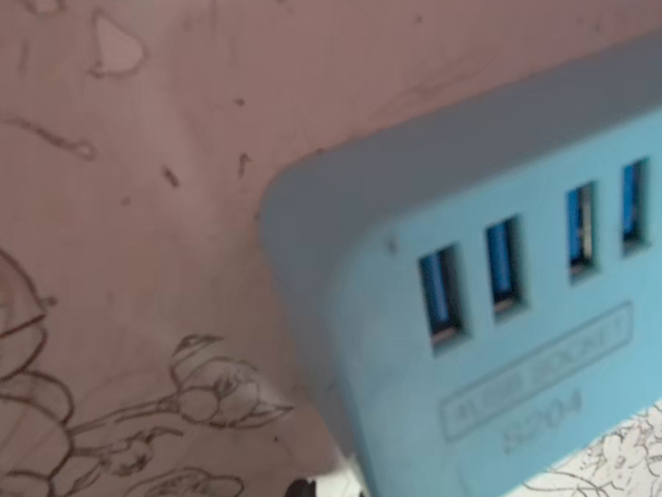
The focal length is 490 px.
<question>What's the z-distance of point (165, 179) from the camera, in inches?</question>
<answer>It's about 2.9 inches away.</answer>
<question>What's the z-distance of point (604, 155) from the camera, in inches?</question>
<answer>It's about 2.4 inches away.</answer>
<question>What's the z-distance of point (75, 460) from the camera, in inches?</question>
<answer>It's about 3.2 inches away.</answer>
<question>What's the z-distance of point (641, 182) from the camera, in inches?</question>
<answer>It's about 2.6 inches away.</answer>
